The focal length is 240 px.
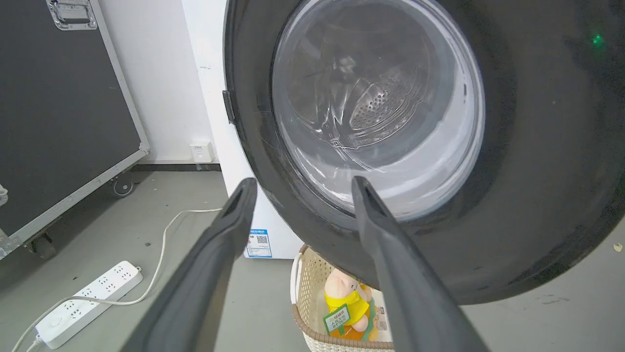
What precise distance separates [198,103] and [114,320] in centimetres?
82.2

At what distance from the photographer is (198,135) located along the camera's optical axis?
3.735 feet

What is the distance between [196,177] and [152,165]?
0.285 m

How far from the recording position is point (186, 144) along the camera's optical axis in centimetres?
117.1

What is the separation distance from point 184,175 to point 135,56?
0.569 meters

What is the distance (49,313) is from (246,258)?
519mm

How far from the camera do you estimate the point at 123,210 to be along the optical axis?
0.991 metres

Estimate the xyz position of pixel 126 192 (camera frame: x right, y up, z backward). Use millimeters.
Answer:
(-853, -108, -1084)

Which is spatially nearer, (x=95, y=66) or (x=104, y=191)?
(x=95, y=66)

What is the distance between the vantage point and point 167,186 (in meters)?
1.141

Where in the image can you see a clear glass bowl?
(376, 107)

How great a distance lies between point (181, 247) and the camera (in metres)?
0.785

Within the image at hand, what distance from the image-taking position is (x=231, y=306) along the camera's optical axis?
23.36 inches

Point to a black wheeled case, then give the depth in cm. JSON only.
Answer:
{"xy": [59, 112], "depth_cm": 75.0}

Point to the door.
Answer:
(527, 186)

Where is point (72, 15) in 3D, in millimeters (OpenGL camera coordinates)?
(-819, 529, -762)

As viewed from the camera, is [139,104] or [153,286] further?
[139,104]

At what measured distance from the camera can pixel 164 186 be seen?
114.3 centimetres

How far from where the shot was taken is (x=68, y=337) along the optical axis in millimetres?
539

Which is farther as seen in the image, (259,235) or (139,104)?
(139,104)
